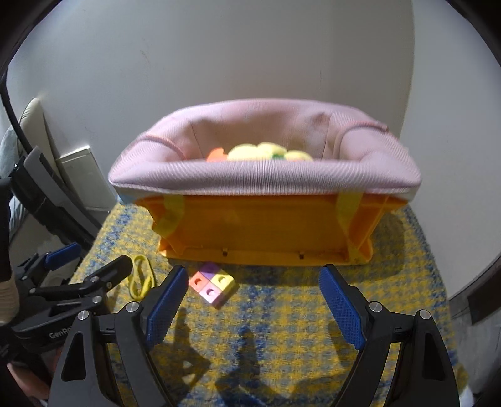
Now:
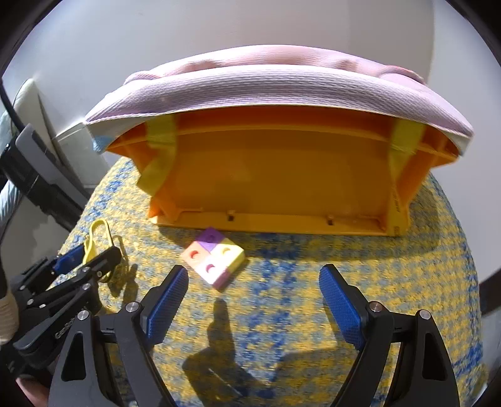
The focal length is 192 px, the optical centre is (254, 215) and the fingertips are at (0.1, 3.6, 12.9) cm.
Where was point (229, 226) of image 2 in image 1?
[224, 260]
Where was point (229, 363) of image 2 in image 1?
[224, 361]
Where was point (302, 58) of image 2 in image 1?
[283, 113]
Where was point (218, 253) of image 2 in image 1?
[216, 281]
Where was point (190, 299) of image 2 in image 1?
[195, 314]
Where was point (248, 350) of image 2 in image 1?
[238, 351]
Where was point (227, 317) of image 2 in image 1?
[222, 327]
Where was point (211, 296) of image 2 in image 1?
[211, 312]
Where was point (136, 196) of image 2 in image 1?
[145, 231]
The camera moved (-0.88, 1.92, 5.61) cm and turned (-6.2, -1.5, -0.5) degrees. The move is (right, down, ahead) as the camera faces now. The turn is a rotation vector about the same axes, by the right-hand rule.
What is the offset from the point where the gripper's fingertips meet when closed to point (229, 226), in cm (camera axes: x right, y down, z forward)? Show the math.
In image 1: (224, 260)
Lens distortion: too large to triangulate
Estimated depth ≈ 17.9 cm
Right of the camera = (x - centre x) × depth / focal length = (229 - 254) × 17.9 / 192 = -2.3 cm
Down from the camera = (y - centre y) × depth / focal length = (226 - 215) × 17.9 / 192 = 1.0 cm
Offset = (right, down, depth) - fingertips = (-2.3, 1.0, 17.9) - (0.1, 3.6, 12.9) = (-2.4, -2.6, 5.0) cm
Between the fingers? no
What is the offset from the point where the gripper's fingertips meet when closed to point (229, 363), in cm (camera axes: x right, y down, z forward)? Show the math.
In image 1: (224, 361)
Lens distortion: too large to triangulate
Estimated depth ≈ 11.3 cm
Right of the camera ≈ -2.0 cm
Down from the camera ≈ 11.3 cm
Offset = (right, down, depth) - fingertips = (-2.0, 11.3, 11.3) - (0.1, 3.6, 12.9) = (-2.1, 7.7, -1.6) cm
Between the fingers? no
